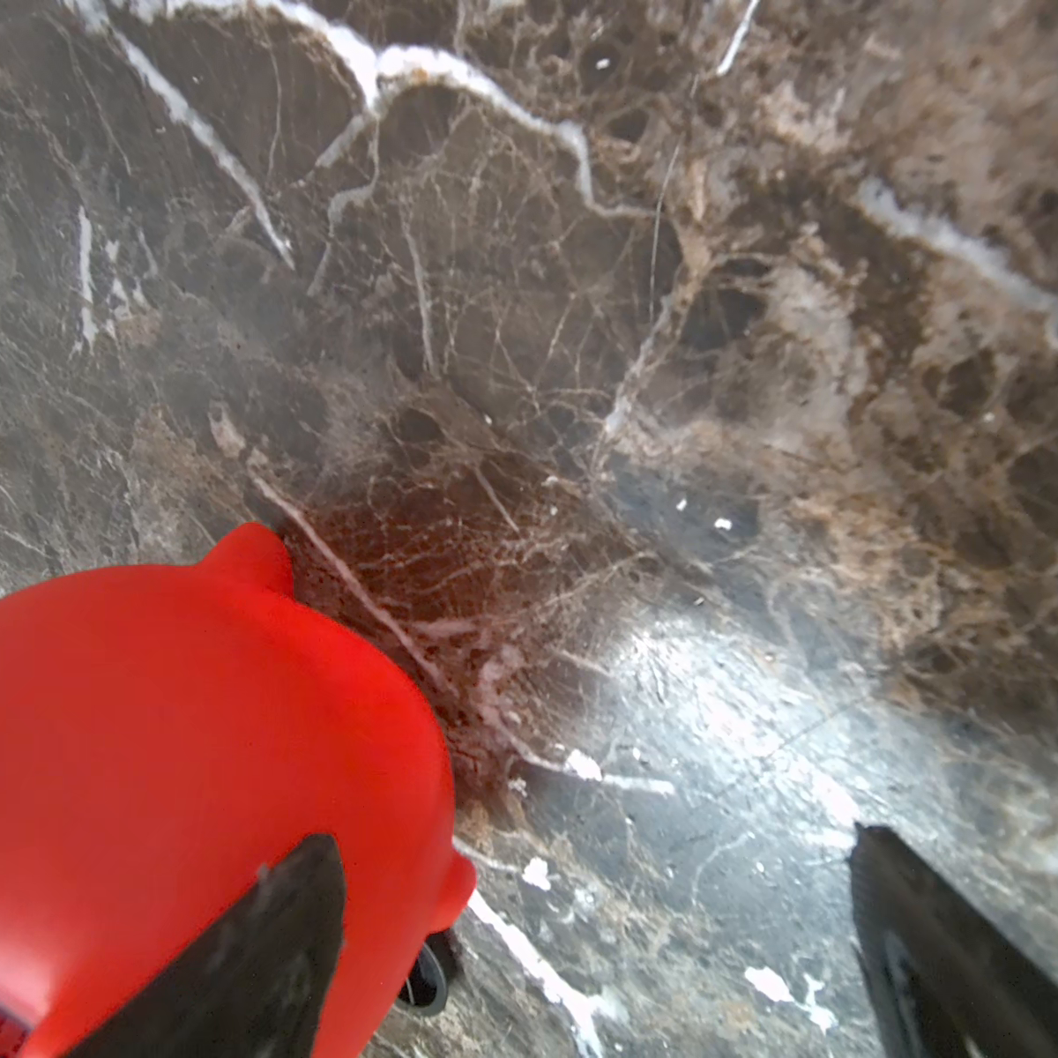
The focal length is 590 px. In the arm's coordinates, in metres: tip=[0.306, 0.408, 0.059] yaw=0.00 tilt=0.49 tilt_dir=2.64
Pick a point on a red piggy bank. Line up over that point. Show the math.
Red piggy bank: pixel (61, 787)
Going straight down, the gripper lands at: (683, 721)
Gap right in the image ≈ -0.085 m
Gap up in the image ≈ 0.008 m (as if seen from straight overhead; perspective puts the point's pixel below the landing spot)
Image right, in the arm's axes = (cos(yaw), sin(yaw)) = (cos(0.00), sin(0.00)) = (1.000, 0.000)
Image up, in the arm's axes = (-sin(yaw), cos(yaw)) = (0.000, 1.000)
Move = gap right × image right + gap up × image up = -0.085 × (1.000, 0.000) + 0.008 × (0.000, 1.000) = (-0.085, 0.008) m
New position = tip + move = (0.306, 0.408) + (-0.085, 0.008) = (0.221, 0.416) m
Distance to move = √((-0.085)² + 0.008²) = 0.085 m
Lined up before the move (within 0.02 m)? 0.085 ≥ 0.02, so no
